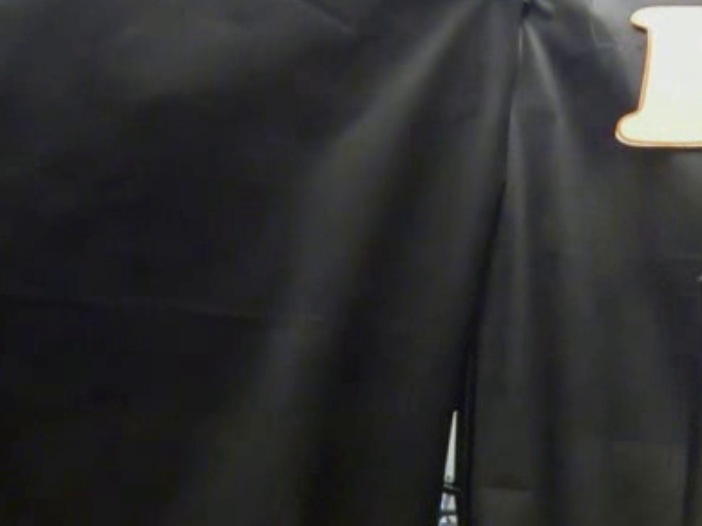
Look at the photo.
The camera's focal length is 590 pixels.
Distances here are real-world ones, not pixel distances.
Point (603, 31) lies at a distance from point (167, 512) of about 950 millimeters.
Relative to the camera, point (393, 476) sits at a depth of 634 millimeters.
The distance from point (393, 476) to point (456, 239) is 349 millimeters.
